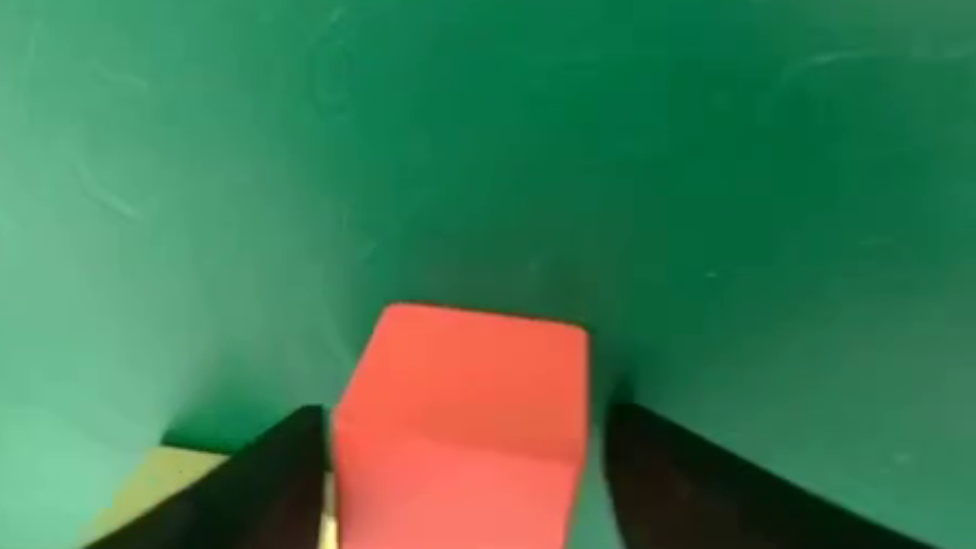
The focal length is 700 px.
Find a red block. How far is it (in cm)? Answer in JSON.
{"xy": [460, 458], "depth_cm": 8.1}
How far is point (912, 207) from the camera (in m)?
0.08
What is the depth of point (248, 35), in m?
0.09
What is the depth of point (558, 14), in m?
0.08
